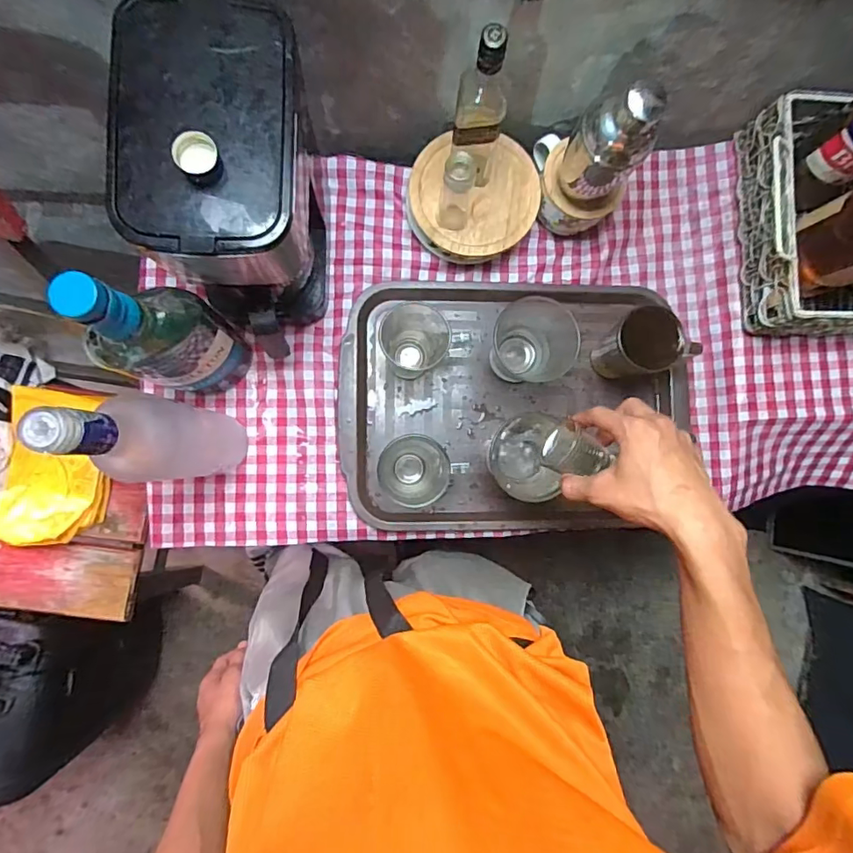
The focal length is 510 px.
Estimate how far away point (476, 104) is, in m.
0.486
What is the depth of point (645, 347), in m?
0.560
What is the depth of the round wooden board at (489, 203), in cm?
60.5
